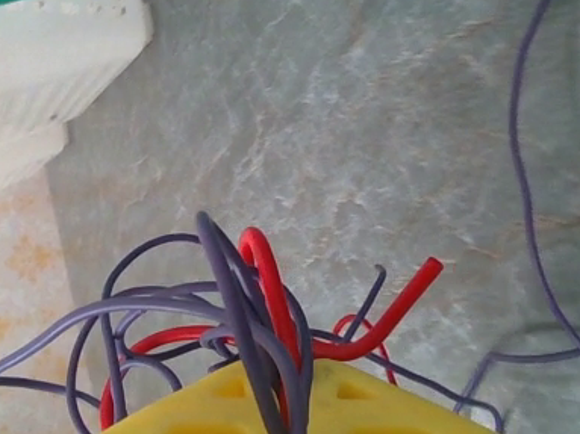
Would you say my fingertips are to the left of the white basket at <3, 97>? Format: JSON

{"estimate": false}

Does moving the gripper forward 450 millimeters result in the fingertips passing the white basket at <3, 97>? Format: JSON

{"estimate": true}

